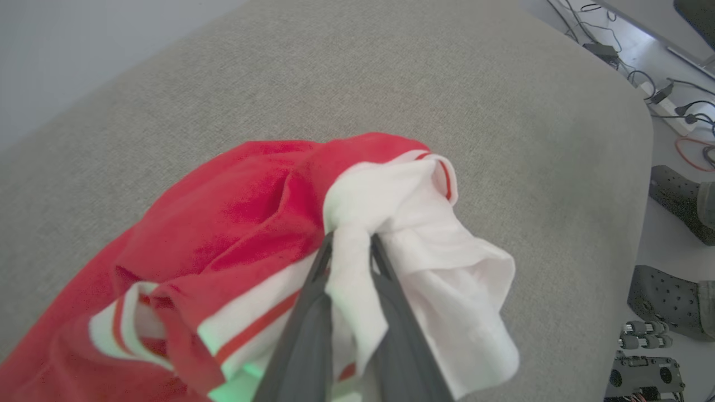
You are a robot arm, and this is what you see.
When pixel (546, 99) and pixel (543, 373) are compared by distance to the camera, the closer is pixel (543, 373).
For pixel (61, 236) versus pixel (501, 51), the deeper object is pixel (501, 51).
Going straight from pixel (61, 236) to pixel (501, 51) covers 16.7 inches.
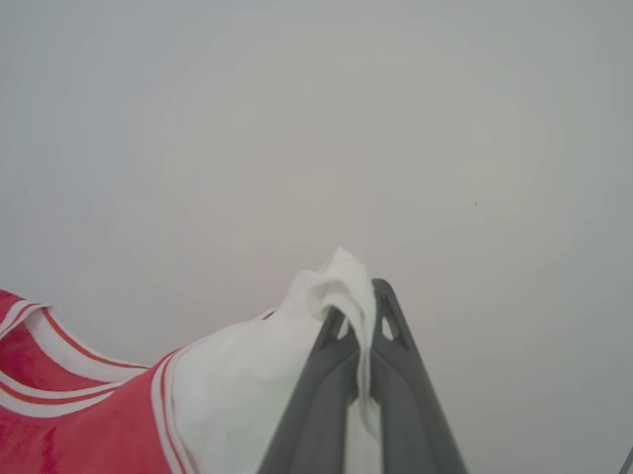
When pixel (498, 340) and pixel (441, 79) are compared by distance to the camera, the closer is pixel (441, 79).
For pixel (467, 126) versus pixel (154, 238), the deeper object is pixel (154, 238).
Going straight from pixel (498, 340) to pixel (467, 126) covers 8.2 inches.
